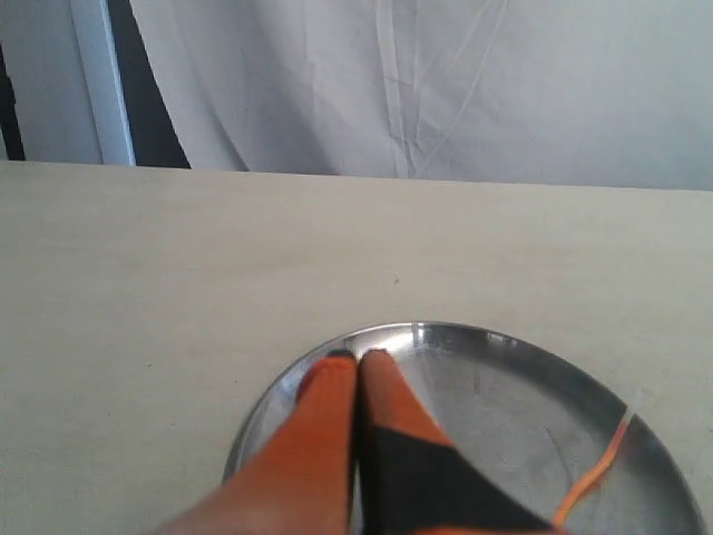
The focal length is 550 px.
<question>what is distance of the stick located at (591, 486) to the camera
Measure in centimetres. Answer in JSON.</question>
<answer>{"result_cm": 32.8}</answer>
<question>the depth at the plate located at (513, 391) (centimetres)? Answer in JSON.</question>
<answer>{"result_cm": 39.2}</answer>
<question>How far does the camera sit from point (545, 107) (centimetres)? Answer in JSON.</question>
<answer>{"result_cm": 81.9}</answer>
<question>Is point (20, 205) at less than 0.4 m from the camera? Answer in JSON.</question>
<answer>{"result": false}</answer>
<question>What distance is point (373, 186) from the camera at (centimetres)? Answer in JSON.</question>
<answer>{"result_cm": 69.9}</answer>
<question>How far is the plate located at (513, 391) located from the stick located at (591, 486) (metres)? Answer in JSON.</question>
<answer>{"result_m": 0.080}</answer>
